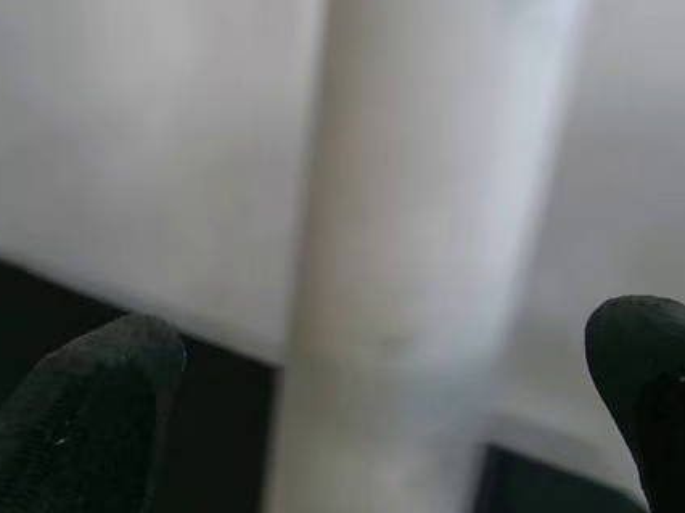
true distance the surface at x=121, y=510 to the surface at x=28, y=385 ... 2.0 cm
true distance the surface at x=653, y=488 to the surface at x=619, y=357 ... 1.7 cm
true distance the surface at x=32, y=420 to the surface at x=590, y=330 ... 8.1 cm
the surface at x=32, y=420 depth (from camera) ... 6.6 cm
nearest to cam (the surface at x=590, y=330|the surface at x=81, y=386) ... the surface at x=81, y=386
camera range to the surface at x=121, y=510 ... 7.4 cm
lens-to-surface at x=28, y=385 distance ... 8.0 cm
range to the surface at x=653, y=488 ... 8.2 cm
